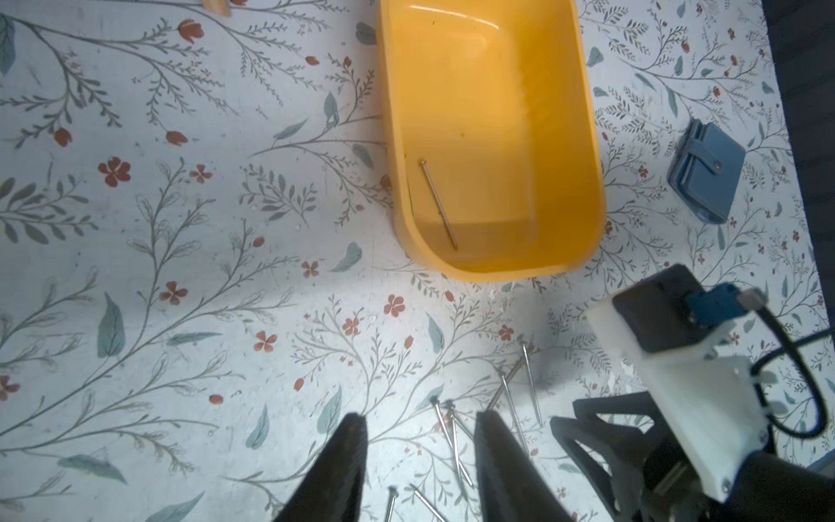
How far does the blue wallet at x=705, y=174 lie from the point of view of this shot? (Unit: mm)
347
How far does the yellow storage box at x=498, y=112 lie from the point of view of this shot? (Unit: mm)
278
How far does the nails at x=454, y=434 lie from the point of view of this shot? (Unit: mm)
235
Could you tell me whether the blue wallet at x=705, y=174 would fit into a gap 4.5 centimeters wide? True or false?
false
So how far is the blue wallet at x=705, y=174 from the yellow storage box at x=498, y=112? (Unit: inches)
10.9
